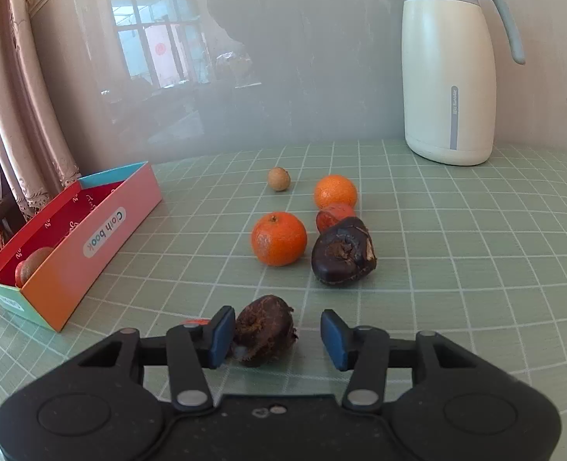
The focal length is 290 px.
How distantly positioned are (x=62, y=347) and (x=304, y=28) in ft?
1.64

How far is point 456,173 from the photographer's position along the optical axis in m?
0.30

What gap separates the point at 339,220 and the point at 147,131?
0.49m

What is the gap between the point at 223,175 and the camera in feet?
1.28

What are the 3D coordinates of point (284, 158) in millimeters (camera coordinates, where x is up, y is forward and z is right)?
(100, 396, 2)

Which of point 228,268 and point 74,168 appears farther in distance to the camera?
point 74,168

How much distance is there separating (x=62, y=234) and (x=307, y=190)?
366 mm

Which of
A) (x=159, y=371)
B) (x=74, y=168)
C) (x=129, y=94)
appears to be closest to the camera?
(x=159, y=371)

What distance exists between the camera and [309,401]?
55 millimetres

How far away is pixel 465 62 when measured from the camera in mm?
235

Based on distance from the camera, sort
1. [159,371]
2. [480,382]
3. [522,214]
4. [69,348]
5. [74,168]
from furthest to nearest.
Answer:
[74,168] > [522,214] > [69,348] > [159,371] > [480,382]

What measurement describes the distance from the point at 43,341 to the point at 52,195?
554mm

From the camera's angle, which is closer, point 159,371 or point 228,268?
point 159,371

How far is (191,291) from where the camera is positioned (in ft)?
0.72

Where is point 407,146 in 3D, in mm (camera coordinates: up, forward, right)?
(122, 375, 176)

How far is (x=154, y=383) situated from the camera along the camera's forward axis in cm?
15.2

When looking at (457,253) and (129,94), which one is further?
(129,94)

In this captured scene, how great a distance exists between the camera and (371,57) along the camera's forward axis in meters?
0.37

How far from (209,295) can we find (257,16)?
418mm

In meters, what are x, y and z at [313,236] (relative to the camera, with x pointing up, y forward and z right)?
(-0.005, 0.247, 0.026)

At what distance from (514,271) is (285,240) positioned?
18.1 centimetres

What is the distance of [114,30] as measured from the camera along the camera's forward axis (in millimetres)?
402

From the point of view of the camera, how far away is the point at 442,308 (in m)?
0.16
